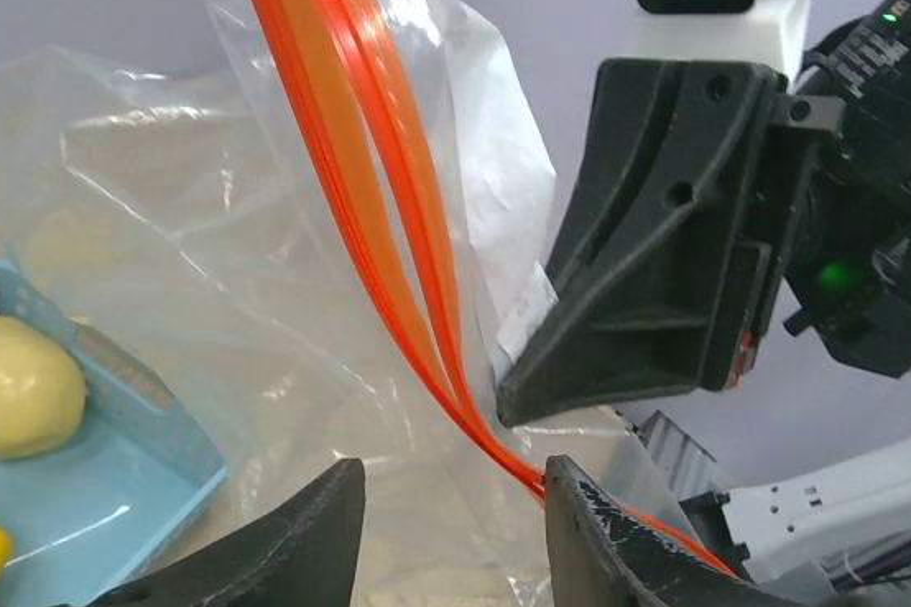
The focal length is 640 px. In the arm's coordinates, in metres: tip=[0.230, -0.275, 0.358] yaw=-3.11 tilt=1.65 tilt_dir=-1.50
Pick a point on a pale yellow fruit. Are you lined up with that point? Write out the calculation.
Pale yellow fruit: pixel (17, 387)
Spot straight below the gripper: below the image
Error right in the image: about -0.170 m
Error up in the image: about 0.185 m
Image right, in the arm's axes = (cos(yaw), sin(yaw)) = (cos(-3.11), sin(-3.11)) = (-1.000, -0.032)
Image up, in the arm's axes = (-sin(yaw), cos(yaw)) = (0.032, -1.000)
Move = error right * image right + error up * image up = -0.170 * (-1.000, -0.032) + 0.185 * (0.032, -1.000) = (0.176, -0.180) m
Target = tip + move = (0.230, -0.275) + (0.176, -0.180) = (0.406, -0.455) m
Distance to move = sqrt(0.176^2 + (-0.180)^2) = 0.252 m
Lined up (within 0.02 m)? 0.252 >= 0.02, so no
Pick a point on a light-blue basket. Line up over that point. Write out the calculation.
Light-blue basket: pixel (110, 505)
Spot straight below the gripper: below the image
Error right in the image: about -0.099 m
Error up in the image: about 0.160 m
Image right, in the arm's axes = (cos(yaw), sin(yaw)) = (cos(-3.11), sin(-3.11)) = (-1.000, -0.032)
Image up, in the arm's axes = (-sin(yaw), cos(yaw)) = (0.032, -1.000)
Move = error right * image right + error up * image up = -0.099 * (-1.000, -0.032) + 0.160 * (0.032, -1.000) = (0.104, -0.157) m
Target = tip + move = (0.230, -0.275) + (0.104, -0.157) = (0.334, -0.432) m
Distance to move = sqrt(0.104^2 + (-0.157)^2) = 0.188 m
Lined up before moving (within 0.02 m)? 0.188 >= 0.02, so no
